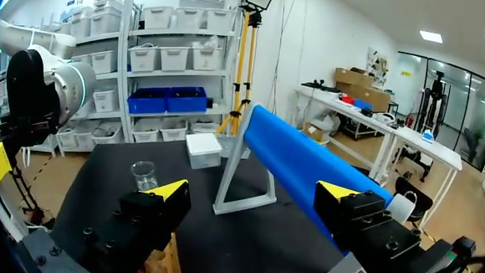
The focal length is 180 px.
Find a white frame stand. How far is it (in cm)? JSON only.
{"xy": [246, 181], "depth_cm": 51.3}
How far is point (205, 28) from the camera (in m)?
1.625
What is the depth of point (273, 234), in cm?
33.8
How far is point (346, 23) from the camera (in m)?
2.778
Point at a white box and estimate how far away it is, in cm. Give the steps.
Position in the image: (204, 150)
Edge pixels: (187, 152), (222, 147)
Size in the image = √((222 − 187)² + (152 − 147)²) = 35 px
Actual size ≈ 11.3 cm
Distance = focal length × actual size ÷ size in the image = 180 × 11.3 ÷ 35 = 58.1 cm
